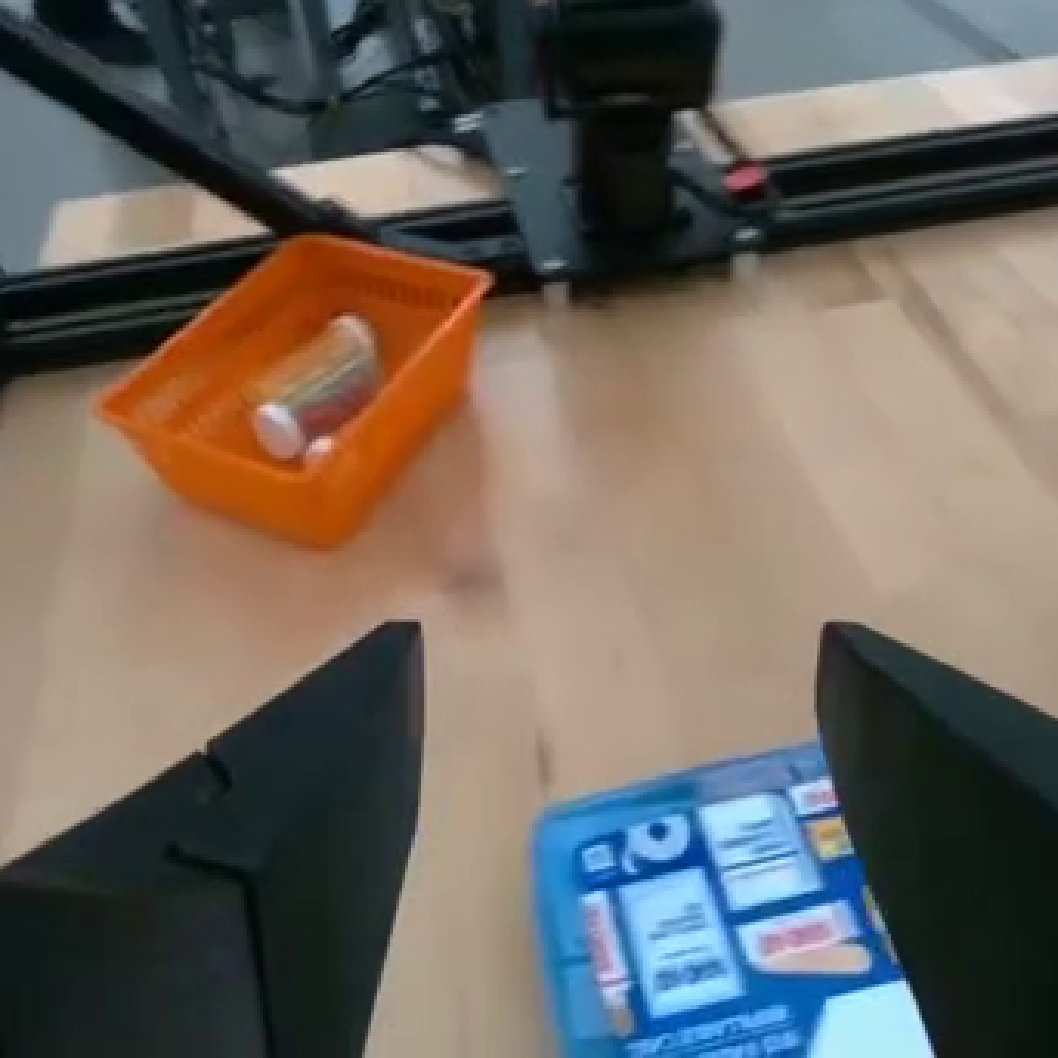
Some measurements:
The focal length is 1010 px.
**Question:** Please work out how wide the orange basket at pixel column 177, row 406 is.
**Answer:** 16.0 centimetres

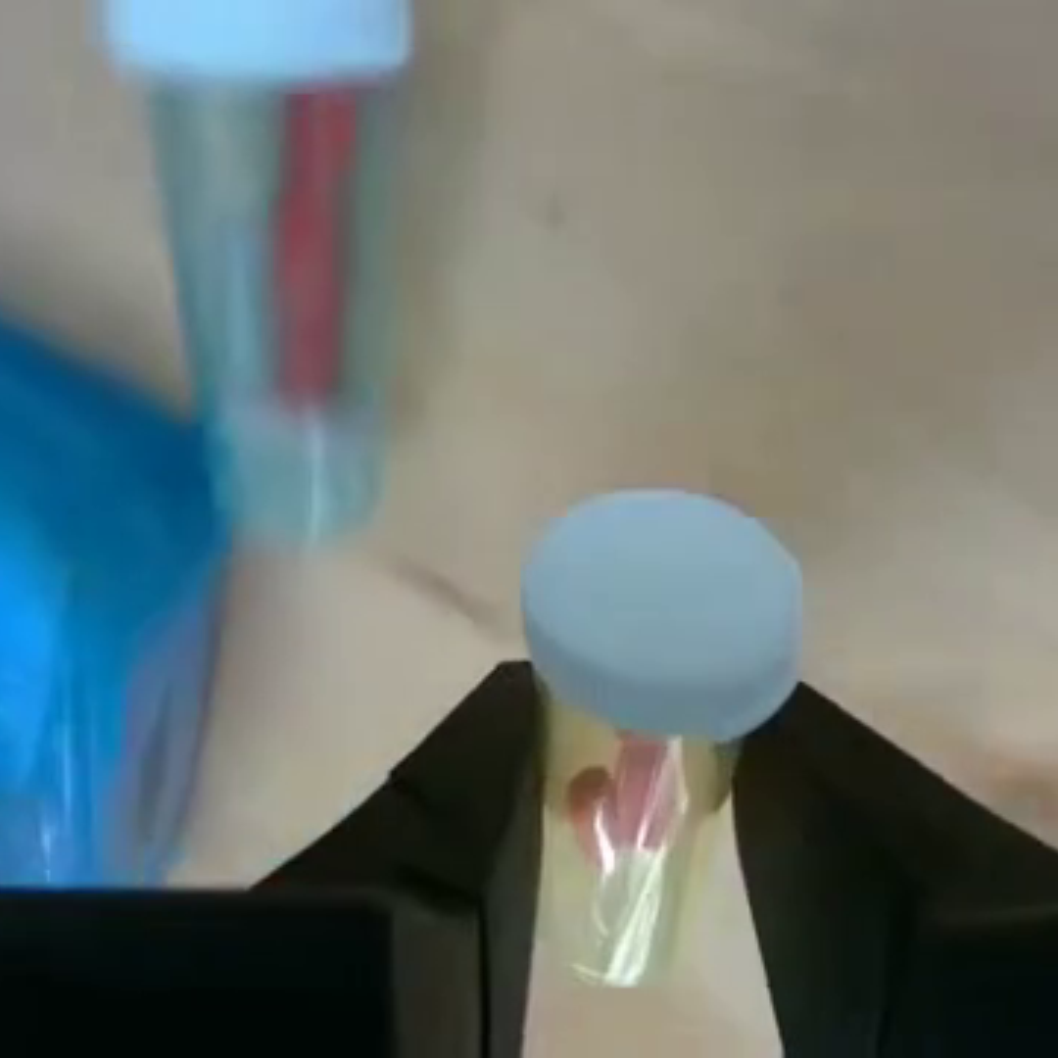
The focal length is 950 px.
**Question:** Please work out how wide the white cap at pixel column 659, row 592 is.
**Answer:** 2.6 centimetres

